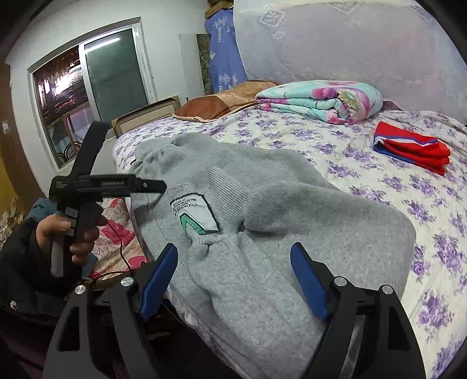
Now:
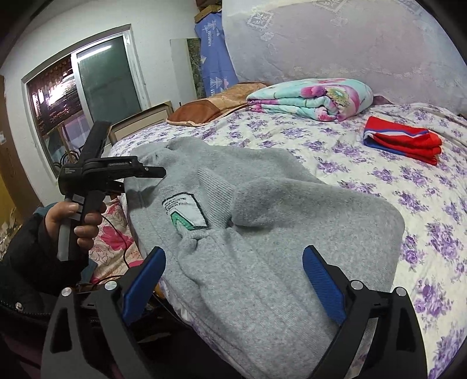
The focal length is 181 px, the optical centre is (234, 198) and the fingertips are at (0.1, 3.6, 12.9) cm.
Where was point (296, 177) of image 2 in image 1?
[309, 181]
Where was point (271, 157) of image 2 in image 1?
[283, 159]
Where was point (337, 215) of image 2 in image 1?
[353, 224]
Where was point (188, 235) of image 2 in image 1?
[199, 240]
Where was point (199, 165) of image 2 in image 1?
[208, 163]
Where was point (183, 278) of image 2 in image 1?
[190, 283]
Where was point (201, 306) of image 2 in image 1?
[209, 313]
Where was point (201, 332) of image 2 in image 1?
[205, 337]
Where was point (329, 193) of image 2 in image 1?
[345, 201]
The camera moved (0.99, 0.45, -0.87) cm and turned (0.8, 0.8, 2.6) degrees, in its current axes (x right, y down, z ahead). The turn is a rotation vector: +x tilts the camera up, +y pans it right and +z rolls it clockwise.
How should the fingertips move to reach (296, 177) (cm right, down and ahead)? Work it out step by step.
Same point in image 1: (309, 181)
Lens distortion: small
Without the rotation = (309, 181) rotated by (-0.8, -0.8, -2.6) degrees = (305, 180)
Shift in x = 305 − 296 = 9 px, too small to triangulate
Depth ≈ 22.1 cm
Right of the camera ≈ 7.9 cm
Down from the camera ≈ -2.7 cm
Offset = (right, down, depth) − fingertips = (7.9, -2.7, 22.1) − (0.1, 3.6, 12.9) = (7.8, -6.3, 9.2) cm
Would the fingertips close on that exact spot? no
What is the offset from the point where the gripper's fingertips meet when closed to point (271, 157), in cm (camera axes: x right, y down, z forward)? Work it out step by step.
Same point in image 1: (283, 159)
Lens distortion: small
Without the rotation = (283, 159) rotated by (-0.8, -0.8, -2.6) degrees = (278, 160)
Shift in x = 278 − 271 = 7 px, too small to triangulate
Depth ≈ 26.1 cm
Right of the camera ≈ 5.6 cm
Down from the camera ≈ -6.1 cm
Offset = (right, down, depth) − fingertips = (5.6, -6.1, 26.1) − (0.1, 3.6, 12.9) = (5.5, -9.7, 13.2) cm
Would the fingertips close on that exact spot? no
